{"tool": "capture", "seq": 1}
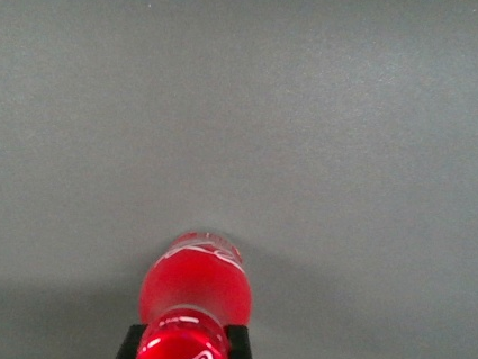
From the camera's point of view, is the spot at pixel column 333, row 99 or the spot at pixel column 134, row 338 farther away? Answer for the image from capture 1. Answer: spot at pixel column 333, row 99
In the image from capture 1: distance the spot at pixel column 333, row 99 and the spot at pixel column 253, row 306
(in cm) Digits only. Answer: 15.5
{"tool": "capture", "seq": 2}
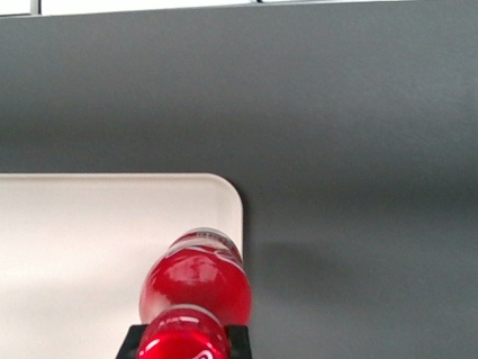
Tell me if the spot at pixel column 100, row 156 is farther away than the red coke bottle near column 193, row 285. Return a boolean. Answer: True
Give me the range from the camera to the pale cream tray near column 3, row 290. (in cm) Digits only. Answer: 40.4
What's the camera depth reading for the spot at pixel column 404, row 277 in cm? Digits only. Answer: 40.5
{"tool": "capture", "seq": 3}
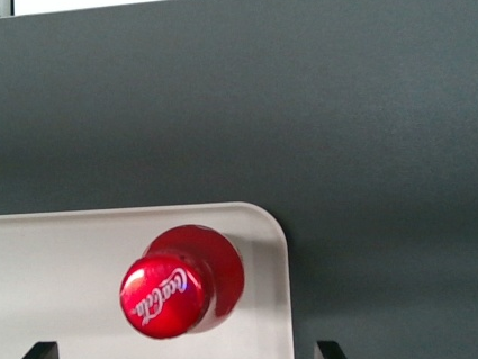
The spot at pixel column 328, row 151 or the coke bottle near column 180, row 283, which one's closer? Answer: coke bottle near column 180, row 283
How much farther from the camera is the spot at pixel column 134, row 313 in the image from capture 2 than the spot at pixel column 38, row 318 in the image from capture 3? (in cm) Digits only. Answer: 9.9
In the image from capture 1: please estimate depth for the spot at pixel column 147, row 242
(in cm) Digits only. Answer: 30.1
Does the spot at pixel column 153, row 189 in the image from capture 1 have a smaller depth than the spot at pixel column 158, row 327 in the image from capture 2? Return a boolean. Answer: False
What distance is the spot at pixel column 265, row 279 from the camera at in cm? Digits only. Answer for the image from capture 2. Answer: 40.5
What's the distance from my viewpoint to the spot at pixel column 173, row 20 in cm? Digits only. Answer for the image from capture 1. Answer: 30.6
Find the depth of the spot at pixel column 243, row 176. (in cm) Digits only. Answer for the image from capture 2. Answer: 41.3
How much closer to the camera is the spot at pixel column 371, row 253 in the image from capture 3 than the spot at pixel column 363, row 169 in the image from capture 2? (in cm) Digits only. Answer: 9.8
